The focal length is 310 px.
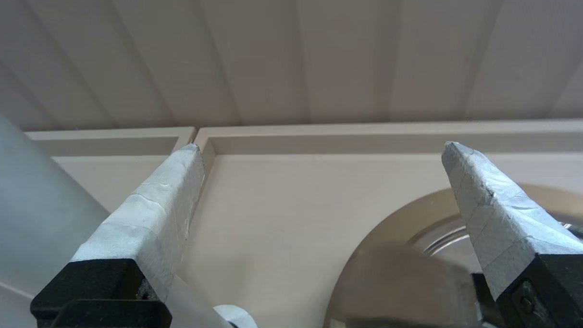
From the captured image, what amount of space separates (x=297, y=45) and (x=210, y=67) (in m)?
0.109

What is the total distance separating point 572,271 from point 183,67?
0.380 metres

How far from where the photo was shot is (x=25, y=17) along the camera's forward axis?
1.145 ft

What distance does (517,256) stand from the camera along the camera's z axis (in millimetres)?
91

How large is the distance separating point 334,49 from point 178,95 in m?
0.210

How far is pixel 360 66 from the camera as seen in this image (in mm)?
319

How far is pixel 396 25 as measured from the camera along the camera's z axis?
0.282m

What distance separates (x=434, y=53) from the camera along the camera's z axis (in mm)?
294

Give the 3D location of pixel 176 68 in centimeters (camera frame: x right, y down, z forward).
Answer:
(-13.6, -11.2, 37.3)

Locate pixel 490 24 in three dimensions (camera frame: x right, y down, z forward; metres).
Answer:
(0.173, -0.120, 0.268)

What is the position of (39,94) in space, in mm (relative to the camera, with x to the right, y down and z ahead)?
(-338, -94, 423)

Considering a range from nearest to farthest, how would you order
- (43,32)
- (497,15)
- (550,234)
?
(550,234) < (497,15) < (43,32)

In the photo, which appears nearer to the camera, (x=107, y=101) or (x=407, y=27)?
(x=407, y=27)

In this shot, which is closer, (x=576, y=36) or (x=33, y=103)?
(x=576, y=36)

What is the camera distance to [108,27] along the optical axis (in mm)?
345

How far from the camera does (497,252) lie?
0.100 meters

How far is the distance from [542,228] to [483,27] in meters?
0.244

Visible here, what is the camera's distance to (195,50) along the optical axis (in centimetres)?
35.0

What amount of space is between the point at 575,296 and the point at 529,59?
11.43 inches

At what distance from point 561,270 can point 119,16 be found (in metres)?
0.400

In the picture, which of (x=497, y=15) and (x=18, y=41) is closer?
(x=497, y=15)

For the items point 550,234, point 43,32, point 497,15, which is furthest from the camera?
point 43,32

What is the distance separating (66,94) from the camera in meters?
0.423
